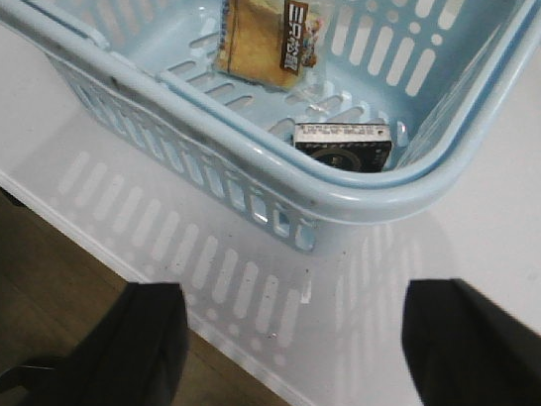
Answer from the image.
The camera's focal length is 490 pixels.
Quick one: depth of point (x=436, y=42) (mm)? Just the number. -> 361
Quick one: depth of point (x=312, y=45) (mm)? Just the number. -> 384
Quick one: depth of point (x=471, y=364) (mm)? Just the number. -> 85
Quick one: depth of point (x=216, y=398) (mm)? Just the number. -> 1036
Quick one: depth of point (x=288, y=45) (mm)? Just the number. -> 388
